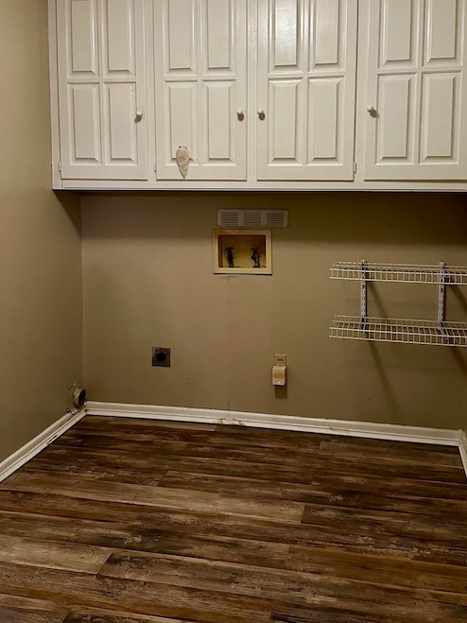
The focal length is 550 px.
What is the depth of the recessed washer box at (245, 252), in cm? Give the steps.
Endpoints: (213, 252), (271, 252)
True size ≈ 32.6 cm
Size in the image = 271 - 213 = 58 px
Distance = focal length * true size / size in the image = 550 * 32.6 / 58 = 309.1 cm
